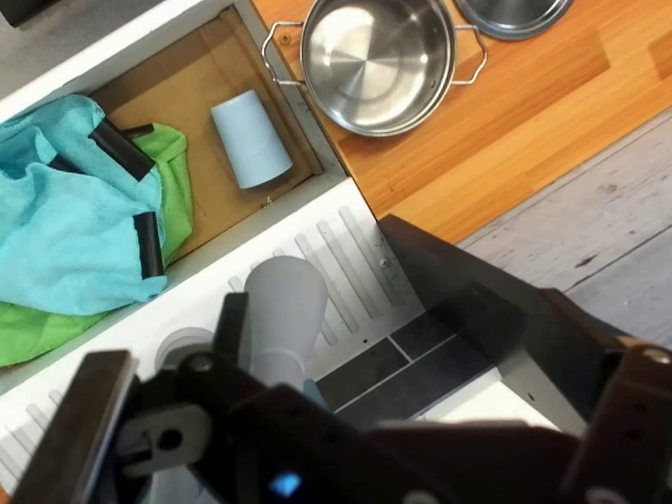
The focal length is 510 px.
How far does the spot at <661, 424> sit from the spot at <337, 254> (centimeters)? 27.6 cm
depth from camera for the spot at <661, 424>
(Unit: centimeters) 9.1 cm
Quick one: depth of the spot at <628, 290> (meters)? 0.256 m
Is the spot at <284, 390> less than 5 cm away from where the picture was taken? no
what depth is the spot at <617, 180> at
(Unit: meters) 0.337 m
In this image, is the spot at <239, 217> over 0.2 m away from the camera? yes
